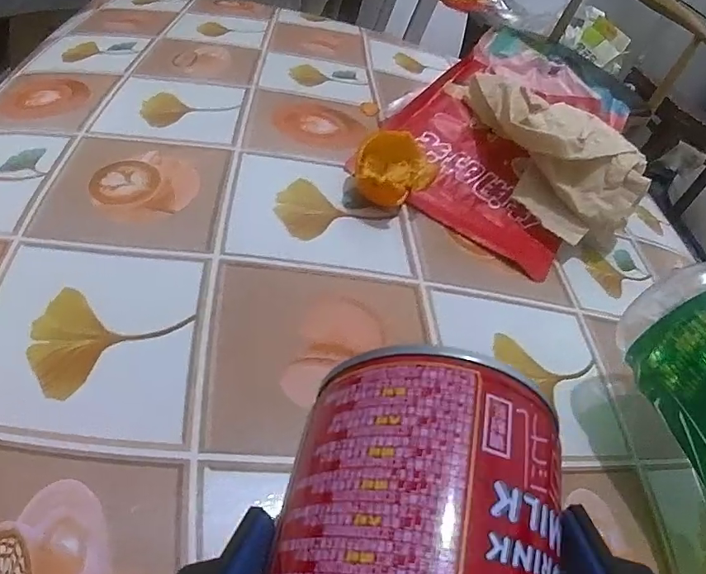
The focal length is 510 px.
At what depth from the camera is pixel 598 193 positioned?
0.299m

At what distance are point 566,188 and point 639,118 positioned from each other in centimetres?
104.7

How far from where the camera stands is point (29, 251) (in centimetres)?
19.7

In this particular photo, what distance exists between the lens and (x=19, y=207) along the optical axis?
0.213m

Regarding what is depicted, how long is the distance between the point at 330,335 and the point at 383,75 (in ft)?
1.047

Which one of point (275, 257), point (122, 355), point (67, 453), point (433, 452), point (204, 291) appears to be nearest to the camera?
point (433, 452)

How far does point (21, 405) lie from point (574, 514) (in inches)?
6.94

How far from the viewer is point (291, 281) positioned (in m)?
0.226

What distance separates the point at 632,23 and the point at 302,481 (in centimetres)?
210.9

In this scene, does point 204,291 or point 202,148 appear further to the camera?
point 202,148

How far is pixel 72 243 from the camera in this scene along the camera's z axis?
0.681 feet

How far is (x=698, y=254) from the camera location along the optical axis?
149.4cm

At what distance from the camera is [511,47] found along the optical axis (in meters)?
0.362

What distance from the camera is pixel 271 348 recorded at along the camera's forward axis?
19.7 cm

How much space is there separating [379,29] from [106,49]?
1.281 metres

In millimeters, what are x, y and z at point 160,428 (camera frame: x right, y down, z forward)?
(-67, 46, 161)

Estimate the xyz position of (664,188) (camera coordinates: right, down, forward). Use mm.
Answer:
(1166, -435, 1669)

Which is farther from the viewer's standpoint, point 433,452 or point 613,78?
point 613,78

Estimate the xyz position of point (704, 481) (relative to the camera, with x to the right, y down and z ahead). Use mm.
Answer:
(140, 72, 156)

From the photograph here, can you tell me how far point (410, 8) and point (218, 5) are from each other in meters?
1.279

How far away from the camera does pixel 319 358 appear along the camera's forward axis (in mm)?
200

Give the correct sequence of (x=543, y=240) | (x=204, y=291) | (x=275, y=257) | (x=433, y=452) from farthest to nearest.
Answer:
1. (x=543, y=240)
2. (x=275, y=257)
3. (x=204, y=291)
4. (x=433, y=452)

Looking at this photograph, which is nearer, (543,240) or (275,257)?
(275,257)
